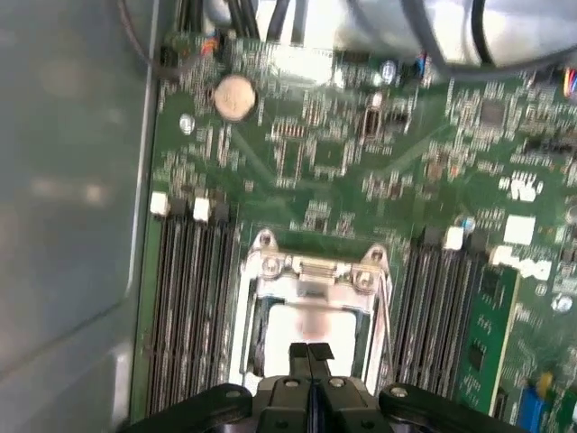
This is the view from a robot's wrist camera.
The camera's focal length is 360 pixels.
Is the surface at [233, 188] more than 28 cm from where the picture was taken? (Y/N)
N.

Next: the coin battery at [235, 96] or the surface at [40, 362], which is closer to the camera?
The surface at [40, 362].

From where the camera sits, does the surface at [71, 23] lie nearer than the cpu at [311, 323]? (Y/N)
Y.

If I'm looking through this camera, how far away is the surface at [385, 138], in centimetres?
Approximately 17.5 cm.

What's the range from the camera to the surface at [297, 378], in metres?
Approximately 0.120 m.

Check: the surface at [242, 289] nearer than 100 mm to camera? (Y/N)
N.

